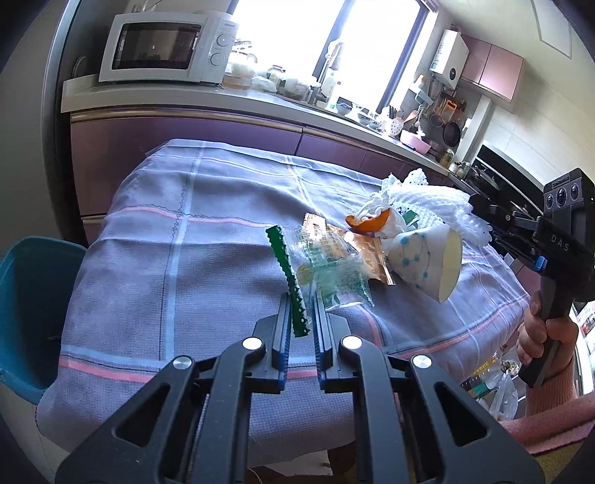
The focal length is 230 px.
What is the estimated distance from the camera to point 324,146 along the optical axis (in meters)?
0.772

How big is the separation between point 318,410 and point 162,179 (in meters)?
0.281

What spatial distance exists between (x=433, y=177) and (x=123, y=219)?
1.654 meters

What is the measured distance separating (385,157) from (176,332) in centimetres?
107.4

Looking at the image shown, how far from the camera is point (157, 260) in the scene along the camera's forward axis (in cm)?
15.8

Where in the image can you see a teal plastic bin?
[34, 309]

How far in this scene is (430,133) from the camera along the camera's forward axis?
1.763 m

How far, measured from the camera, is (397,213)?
290mm

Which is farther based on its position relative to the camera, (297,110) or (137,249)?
(297,110)

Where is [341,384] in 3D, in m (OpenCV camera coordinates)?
(0.014, 0.048, 0.064)

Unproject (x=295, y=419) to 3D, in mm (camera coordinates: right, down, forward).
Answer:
(-3, 110, 110)

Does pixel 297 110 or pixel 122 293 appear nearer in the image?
pixel 122 293

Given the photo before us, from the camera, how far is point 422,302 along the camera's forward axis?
0.244 metres

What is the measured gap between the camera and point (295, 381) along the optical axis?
132mm

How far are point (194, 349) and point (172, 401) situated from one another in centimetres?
8.7

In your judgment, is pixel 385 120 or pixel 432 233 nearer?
pixel 432 233

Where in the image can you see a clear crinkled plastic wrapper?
(327, 268)

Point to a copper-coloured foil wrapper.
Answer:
[366,253]

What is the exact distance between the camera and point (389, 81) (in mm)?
1445

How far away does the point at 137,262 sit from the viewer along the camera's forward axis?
0.485ft

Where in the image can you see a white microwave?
[167,47]
